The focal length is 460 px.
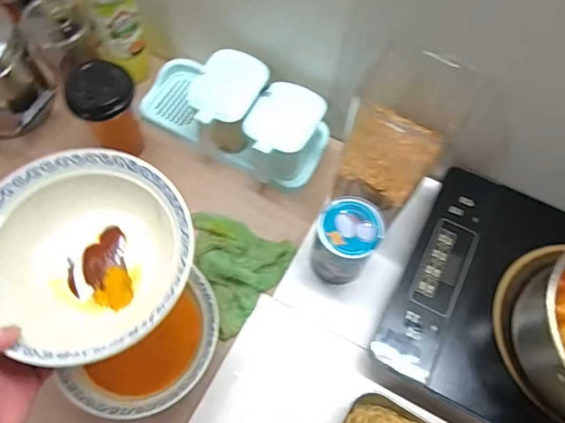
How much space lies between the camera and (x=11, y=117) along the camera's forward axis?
67.8 centimetres

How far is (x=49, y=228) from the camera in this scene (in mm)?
423

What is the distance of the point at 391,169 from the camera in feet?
1.828

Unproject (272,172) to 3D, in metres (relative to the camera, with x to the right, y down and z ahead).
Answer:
(-0.014, -0.056, 0.665)

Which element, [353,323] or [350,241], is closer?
[350,241]

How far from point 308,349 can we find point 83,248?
30.8 centimetres

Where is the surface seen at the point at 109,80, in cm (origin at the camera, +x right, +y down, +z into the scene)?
(-21.2, -16.1, 56.0)

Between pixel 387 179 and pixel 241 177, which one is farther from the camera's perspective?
pixel 241 177

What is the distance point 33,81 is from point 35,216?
0.366m

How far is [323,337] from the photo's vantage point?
60.1cm

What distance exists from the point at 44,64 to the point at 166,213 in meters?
0.437

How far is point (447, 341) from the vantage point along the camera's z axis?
0.533 m

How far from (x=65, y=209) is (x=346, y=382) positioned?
38.7cm

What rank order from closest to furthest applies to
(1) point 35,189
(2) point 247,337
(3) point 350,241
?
(1) point 35,189, (3) point 350,241, (2) point 247,337

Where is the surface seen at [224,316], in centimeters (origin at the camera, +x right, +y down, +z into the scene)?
(-7.3, 13.4, 58.6)

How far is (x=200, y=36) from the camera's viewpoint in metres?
0.706

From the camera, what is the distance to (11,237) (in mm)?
402

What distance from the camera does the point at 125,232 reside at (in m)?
0.443

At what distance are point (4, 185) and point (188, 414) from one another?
330 mm

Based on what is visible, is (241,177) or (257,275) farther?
(241,177)

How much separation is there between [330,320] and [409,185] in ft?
0.671

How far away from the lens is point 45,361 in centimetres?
34.7

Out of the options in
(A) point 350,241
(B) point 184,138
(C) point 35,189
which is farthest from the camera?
(B) point 184,138
